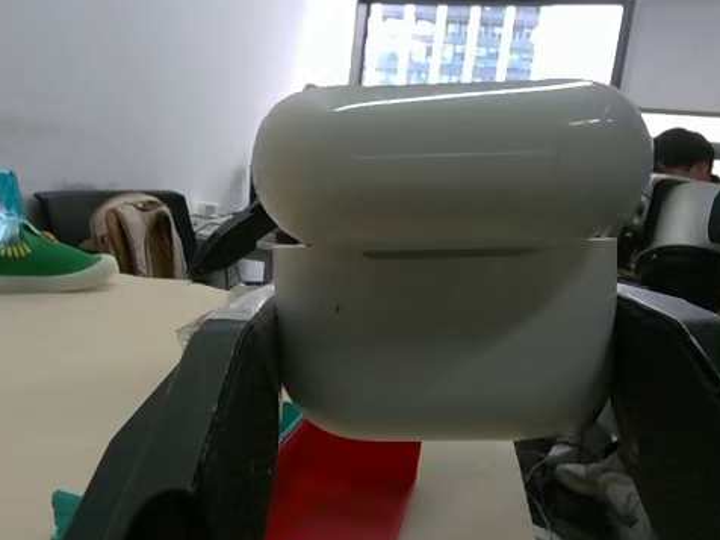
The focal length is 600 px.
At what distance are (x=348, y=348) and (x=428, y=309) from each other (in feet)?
0.043

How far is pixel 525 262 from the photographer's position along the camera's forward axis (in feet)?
0.271

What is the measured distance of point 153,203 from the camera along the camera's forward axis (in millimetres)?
1201

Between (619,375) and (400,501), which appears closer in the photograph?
(619,375)

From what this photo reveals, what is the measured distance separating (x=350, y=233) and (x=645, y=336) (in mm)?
42

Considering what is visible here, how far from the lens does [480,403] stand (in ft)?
0.276

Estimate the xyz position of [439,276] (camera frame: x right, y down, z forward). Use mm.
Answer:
(11, 1, 84)

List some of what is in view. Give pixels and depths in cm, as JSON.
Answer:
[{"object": "case", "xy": [451, 262], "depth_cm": 8.4}]

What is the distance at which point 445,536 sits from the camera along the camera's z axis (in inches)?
13.34

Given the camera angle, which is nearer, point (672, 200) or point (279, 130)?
point (279, 130)

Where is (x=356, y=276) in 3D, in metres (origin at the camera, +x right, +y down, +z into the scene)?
(-0.001, 0.001, 0.086)

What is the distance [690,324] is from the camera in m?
0.073

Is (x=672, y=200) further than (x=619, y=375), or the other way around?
(x=672, y=200)

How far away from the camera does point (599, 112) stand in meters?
0.071

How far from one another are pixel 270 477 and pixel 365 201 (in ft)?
0.132

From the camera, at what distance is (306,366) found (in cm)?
9.1

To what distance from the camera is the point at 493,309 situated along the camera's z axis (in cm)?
8.4

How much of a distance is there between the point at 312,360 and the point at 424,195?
3.2 centimetres
